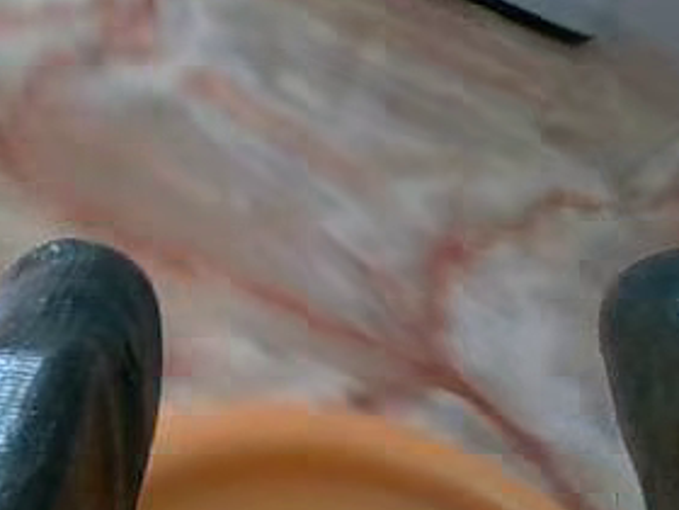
<question>Distance, the surface at <532, 450> to the surface at <481, 219>?</question>
<answer>5.2 inches.</answer>
<question>Distance, the surface at <355, 382> to the surface at <294, 401>?</question>
<answer>0.9 inches.</answer>
<question>Distance, the surface at <425, 127> to the surface at <432, 285>?</question>
<answer>5.2 inches.</answer>
<question>In this picture, how far from the camera is the surface at <481, 219>?</question>
<answer>15.2 inches.</answer>
<question>Looking at this photo, what's the depth of the surface at <556, 474>?</question>
<answer>10.6 inches.</answer>
<question>Which would the camera see as farther away: the surface at <532, 450> or the surface at <425, 127>?</question>
<answer>The surface at <425, 127>.</answer>
